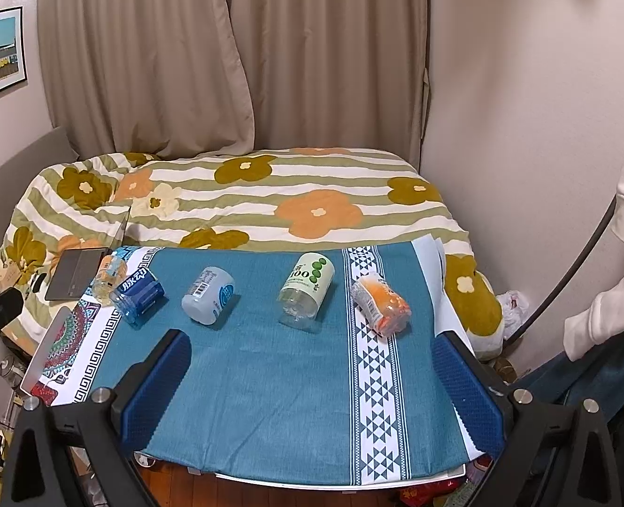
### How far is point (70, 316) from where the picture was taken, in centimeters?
I'd estimate 39.7 cm.

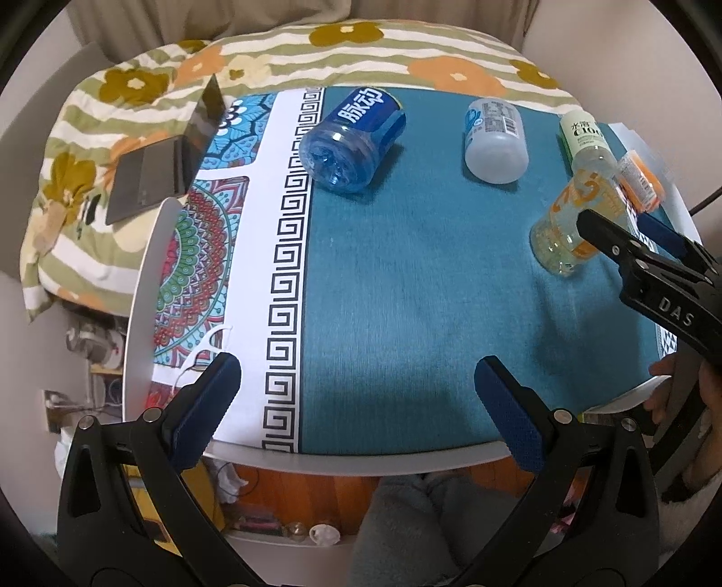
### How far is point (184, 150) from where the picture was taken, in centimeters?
I'd estimate 55.7 cm.

